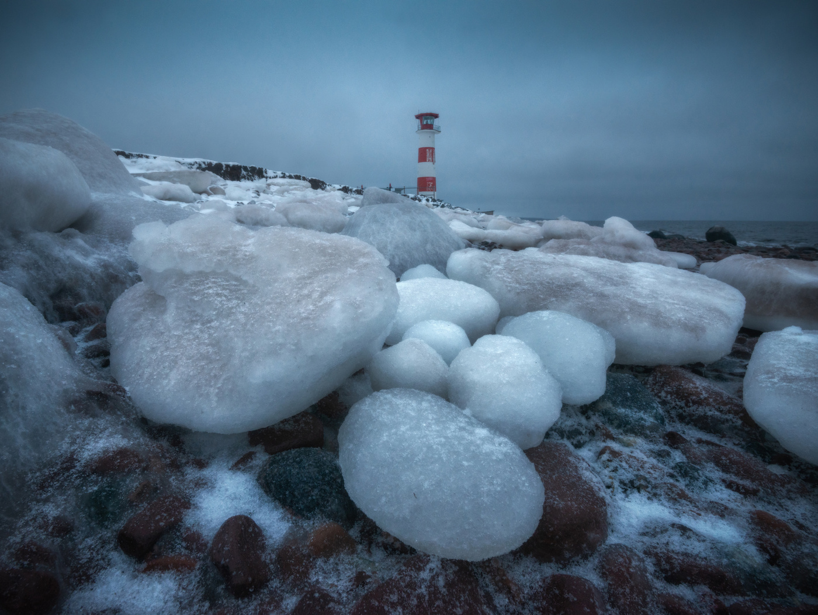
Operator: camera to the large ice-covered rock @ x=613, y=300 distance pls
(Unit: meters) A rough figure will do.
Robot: 1.56
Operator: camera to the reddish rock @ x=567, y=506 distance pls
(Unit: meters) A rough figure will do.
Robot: 0.95
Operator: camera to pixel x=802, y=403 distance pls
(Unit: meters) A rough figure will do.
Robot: 1.08
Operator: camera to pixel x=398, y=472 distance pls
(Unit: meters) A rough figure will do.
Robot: 0.92
